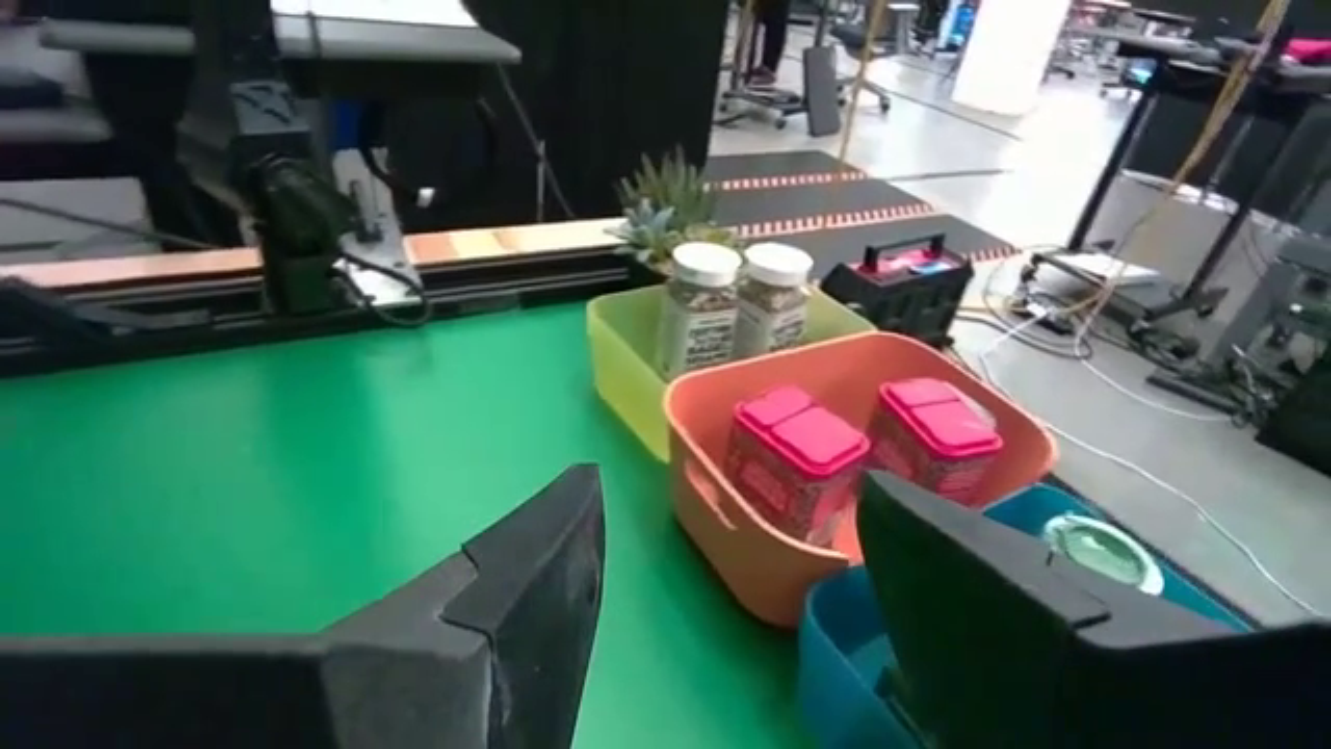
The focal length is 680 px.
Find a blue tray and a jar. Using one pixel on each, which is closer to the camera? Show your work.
Blue tray: at (853, 720), depth ≈ 27.4 cm
Jar: at (778, 263), depth ≈ 48.3 cm
Comparison: 27.4 < 48.3
Closer: blue tray
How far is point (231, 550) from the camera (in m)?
0.354
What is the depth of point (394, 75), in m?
0.869
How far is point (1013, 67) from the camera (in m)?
5.119
